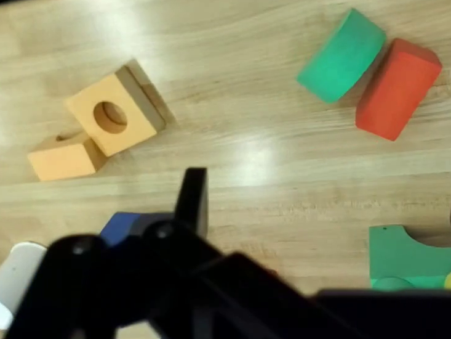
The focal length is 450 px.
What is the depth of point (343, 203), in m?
0.48
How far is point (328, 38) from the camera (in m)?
0.40
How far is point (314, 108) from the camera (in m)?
0.43
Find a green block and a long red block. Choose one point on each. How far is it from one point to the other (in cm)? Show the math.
Green block: pixel (339, 63), depth ~ 36.6 cm
Long red block: pixel (403, 81), depth ~ 36.4 cm
Offset in the image plane ~ 5.3 cm
Depth offset = 36.6 - 36.4 = 0.2 cm
Total distance = sqrt(offset in the image plane**2 + depth offset**2) = sqrt(5.3**2 + 0.2**2) = 5.3 cm
